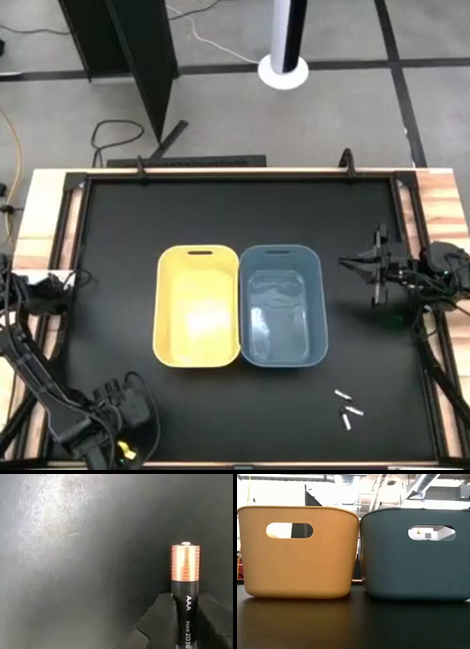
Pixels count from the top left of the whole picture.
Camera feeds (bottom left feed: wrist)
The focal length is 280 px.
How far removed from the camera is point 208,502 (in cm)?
9.9

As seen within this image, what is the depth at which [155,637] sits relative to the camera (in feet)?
0.226

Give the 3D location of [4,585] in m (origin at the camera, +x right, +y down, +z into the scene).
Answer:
(-0.041, 0.009, 0.109)

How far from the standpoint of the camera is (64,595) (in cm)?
10.8

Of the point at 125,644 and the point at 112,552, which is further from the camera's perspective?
the point at 112,552

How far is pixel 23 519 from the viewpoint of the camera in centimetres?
10.6

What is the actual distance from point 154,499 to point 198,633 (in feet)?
0.162

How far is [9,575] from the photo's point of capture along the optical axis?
109mm

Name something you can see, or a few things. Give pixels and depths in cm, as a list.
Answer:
- dark AAA battery (186, 587): 9.6 cm

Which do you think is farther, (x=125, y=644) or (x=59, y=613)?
(x=59, y=613)

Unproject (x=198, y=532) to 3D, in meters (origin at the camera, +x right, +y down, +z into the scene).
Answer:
(0.030, -0.011, 0.101)

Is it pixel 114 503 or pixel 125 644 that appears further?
pixel 114 503

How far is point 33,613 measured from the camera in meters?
0.109

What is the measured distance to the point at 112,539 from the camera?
104 millimetres

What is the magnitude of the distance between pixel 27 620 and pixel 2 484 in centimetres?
5.0

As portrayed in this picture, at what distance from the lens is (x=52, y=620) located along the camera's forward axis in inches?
4.29

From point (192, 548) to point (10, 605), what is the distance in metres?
0.070
